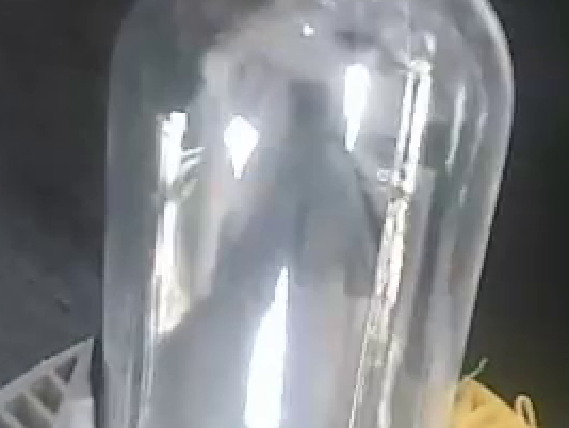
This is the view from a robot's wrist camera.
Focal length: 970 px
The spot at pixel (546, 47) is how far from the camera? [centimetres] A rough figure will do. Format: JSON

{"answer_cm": 13}

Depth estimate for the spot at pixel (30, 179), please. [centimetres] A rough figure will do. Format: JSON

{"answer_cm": 14}

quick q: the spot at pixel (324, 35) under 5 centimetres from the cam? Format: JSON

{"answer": false}

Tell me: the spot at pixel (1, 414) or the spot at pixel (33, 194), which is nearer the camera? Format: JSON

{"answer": "spot at pixel (1, 414)"}

